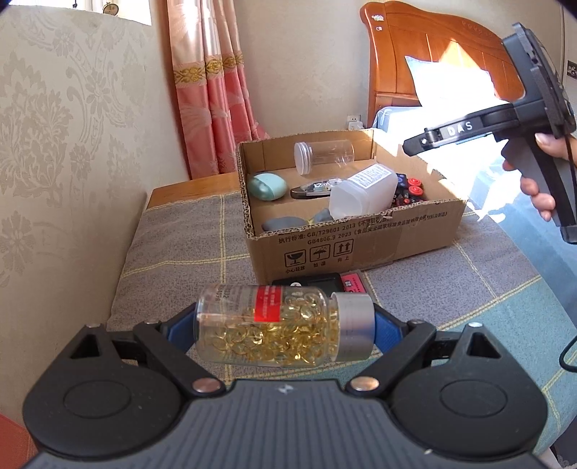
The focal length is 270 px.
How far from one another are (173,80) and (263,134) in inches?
24.18

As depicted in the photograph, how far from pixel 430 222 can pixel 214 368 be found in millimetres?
265

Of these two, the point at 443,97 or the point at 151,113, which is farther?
the point at 443,97

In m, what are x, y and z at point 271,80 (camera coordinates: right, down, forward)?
(-0.073, -0.847, 1.227)

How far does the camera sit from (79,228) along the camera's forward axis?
0.769ft

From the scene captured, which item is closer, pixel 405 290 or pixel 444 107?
pixel 405 290

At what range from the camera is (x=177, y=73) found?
25.78 inches

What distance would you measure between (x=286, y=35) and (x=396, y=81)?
0.616 meters

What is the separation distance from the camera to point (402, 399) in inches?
1.99

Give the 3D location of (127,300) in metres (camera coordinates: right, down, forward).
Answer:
(-0.184, 0.067, 0.270)

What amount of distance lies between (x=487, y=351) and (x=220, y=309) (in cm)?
11.4

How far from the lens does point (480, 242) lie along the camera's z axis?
31.2 centimetres

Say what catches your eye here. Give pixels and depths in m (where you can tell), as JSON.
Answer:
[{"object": "corrugated cardboard box", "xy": [361, 245], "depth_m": 0.264}, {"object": "pink-edged case", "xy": [355, 283], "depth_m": 0.269}, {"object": "clear cylindrical bottle", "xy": [274, 327]}, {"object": "grey woven cloth", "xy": [180, 253], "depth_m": 0.326}]

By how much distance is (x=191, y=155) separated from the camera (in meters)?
0.850

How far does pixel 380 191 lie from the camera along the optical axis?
0.934ft

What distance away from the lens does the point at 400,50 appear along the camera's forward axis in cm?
105.4

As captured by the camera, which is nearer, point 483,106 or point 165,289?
point 165,289

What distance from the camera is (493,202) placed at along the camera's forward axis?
638mm
